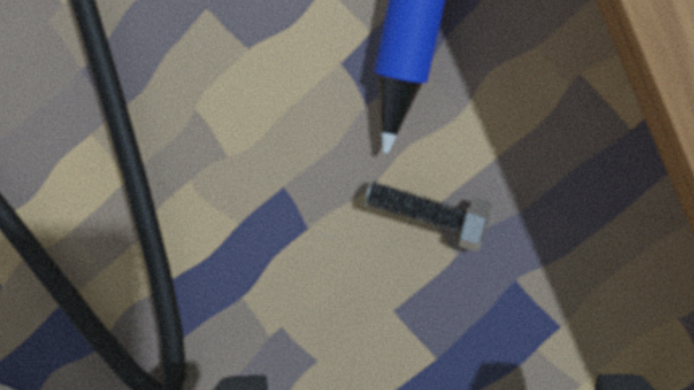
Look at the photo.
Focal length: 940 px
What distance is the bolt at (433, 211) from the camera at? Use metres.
0.159
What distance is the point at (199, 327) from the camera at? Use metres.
0.177
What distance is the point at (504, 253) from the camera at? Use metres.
0.163
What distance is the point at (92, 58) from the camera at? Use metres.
0.168
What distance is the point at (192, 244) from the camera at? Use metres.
0.174
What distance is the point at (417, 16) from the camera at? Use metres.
0.151
